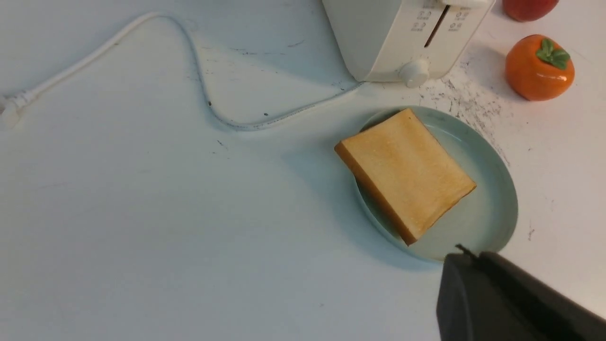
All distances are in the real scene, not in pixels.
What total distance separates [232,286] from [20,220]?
17.5 cm

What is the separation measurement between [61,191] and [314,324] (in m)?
0.240

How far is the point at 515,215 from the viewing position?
0.449m

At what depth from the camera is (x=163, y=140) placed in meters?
0.408

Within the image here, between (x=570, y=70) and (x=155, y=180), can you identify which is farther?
(x=570, y=70)

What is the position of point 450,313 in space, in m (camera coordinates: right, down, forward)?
(0.036, 0.034, 0.107)

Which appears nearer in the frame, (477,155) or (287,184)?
(287,184)

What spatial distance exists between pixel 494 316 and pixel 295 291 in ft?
0.959

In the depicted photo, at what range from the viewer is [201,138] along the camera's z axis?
42.0 centimetres

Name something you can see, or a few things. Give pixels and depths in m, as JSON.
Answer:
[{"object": "plate", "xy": [492, 199], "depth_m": 0.470}]

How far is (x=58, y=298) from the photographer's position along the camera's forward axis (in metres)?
0.320

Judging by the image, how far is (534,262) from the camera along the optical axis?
0.450 metres

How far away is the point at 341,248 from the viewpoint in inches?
15.75

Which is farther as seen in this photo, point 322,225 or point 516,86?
point 516,86

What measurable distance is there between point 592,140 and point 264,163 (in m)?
0.455

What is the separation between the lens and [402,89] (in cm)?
53.0

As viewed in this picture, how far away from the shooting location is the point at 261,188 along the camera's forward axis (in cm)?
40.9

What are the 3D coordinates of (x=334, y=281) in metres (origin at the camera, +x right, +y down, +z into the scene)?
(0.026, 0.094, 0.382)
